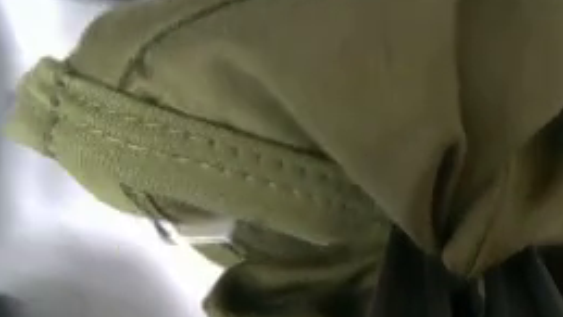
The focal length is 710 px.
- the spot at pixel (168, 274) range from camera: 32 inches.
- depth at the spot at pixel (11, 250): 32 inches.
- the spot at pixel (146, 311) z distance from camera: 32 inches.
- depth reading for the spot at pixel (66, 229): 32 inches.
